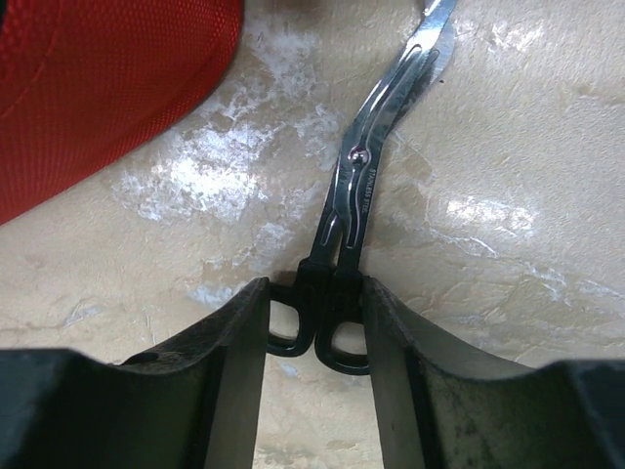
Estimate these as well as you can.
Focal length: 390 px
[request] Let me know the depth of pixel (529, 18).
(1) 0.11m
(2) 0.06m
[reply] 1
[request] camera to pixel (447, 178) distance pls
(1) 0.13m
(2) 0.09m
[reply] 1
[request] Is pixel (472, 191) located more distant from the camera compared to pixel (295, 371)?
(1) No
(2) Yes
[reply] 1
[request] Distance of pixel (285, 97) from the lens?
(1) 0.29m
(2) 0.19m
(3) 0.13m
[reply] 3
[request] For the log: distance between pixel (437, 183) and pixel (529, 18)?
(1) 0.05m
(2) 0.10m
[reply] 1
